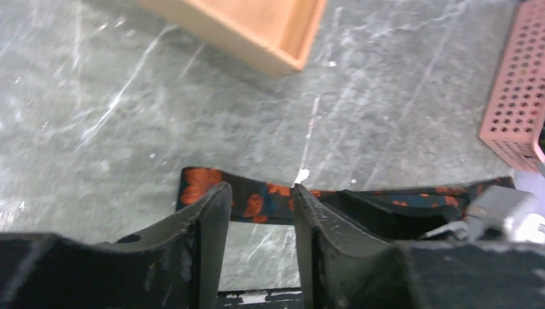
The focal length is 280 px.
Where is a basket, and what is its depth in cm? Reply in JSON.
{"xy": [513, 120], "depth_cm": 45.0}
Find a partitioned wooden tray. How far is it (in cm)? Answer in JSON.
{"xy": [222, 24], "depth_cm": 19.2}
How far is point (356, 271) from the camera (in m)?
0.045
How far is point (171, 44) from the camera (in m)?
0.221
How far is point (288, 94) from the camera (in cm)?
28.1
